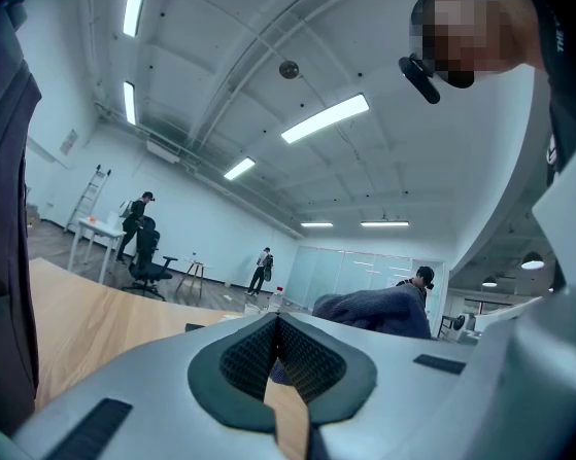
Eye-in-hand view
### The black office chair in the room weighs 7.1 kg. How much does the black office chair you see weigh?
7.1 kg

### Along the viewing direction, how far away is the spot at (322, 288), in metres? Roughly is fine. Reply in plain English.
That's 5.3 m.

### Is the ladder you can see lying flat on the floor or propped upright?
Propped upright against the wall

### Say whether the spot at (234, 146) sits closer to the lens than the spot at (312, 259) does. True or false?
true

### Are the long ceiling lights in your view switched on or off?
Switched on

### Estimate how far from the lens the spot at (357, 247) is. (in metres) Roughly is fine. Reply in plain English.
I'd estimate 5.2 m.

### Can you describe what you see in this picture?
Past your gripper there is a wooden tabletop with a crumpled blue-grey cloth, in a large white room where several people are standing around.

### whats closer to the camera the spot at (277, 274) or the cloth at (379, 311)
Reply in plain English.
The closer one is the cloth at (379, 311).

